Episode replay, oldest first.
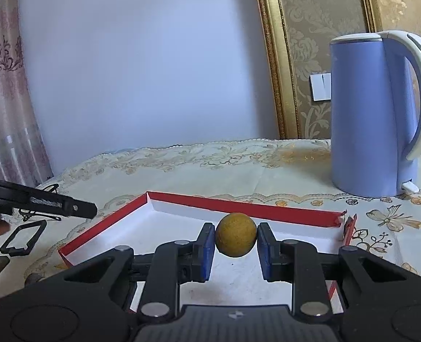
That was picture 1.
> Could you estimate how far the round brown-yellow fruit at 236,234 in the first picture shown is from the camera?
5.0 inches
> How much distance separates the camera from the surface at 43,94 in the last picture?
46.5 inches
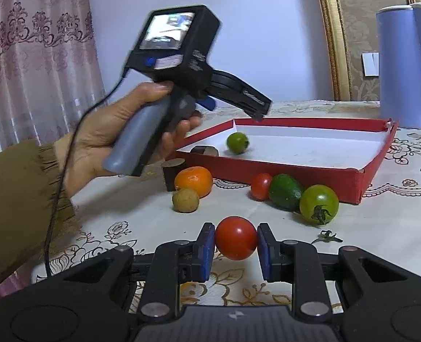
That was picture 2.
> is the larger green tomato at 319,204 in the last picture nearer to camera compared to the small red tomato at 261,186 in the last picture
Yes
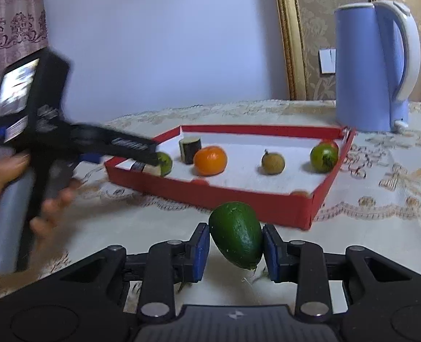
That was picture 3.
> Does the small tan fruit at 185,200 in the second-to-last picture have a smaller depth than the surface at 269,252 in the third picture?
No
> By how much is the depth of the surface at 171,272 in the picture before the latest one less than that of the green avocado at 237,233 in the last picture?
2.1 inches
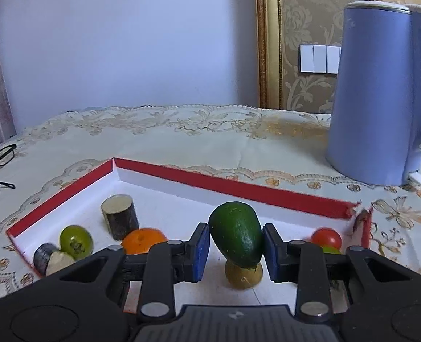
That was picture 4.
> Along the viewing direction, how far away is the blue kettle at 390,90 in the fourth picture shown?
9.8 inches
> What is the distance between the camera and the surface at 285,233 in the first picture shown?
12.1 inches
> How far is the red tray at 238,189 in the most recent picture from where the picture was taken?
10.9 inches
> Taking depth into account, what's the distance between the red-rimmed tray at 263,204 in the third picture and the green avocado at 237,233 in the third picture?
4.2 inches
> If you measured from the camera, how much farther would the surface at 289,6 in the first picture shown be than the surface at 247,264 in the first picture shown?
18.2 inches
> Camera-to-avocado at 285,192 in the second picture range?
9.6 inches
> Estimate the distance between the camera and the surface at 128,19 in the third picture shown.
42.6 inches
